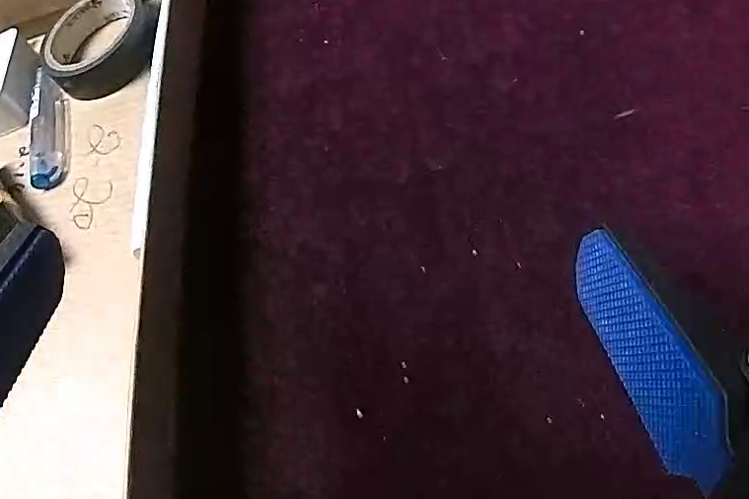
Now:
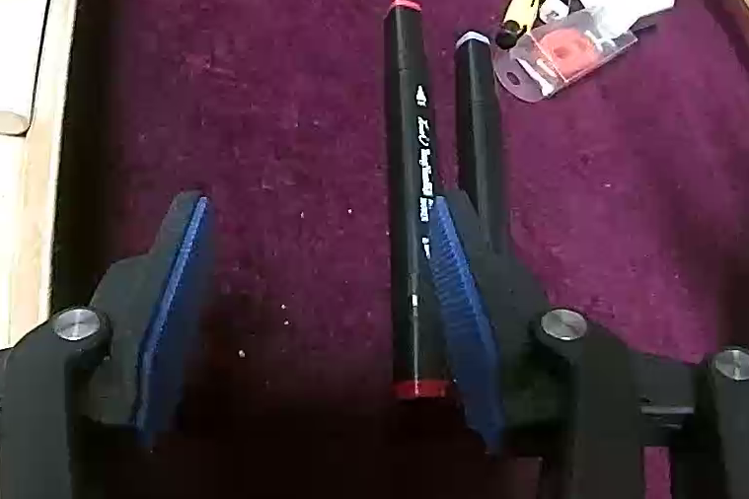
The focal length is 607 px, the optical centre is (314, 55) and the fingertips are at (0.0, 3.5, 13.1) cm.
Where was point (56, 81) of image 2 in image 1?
[145, 213]
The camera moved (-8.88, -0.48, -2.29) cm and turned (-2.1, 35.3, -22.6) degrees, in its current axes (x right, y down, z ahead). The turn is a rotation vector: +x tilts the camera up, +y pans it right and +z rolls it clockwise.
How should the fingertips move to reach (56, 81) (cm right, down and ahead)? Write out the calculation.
Same point in image 1: (145, 213)
Lens distortion: significant, but it mostly cancels in the depth
With the camera's turn undone = (145, 213) rotated by (2.1, -35.3, 22.6) degrees = (-504, 49)
Shift in x = -504 − 56 = -560 px
Pixels from centre = -504 − 314 = -818 px
Depth = (focal length × move right − pixels from centre × move ahead) / shift = (607 × (-8.88) − (-818) × (-2.29)) / (-560) = (-5390.16 − 1873.22) / (-560) = -7263.38 / (-560) = 13.0 cm
Right of the camera ≈ -5.9 cm
Down from the camera ≈ 0.6 cm
From the fingertips = (right, down, depth) − fingertips = (-5.9, 0.6, 13.0) − (0.0, 3.5, 13.1) = (-5.9, -2.9, -0.1) cm
Is that point where the fingertips would close? no
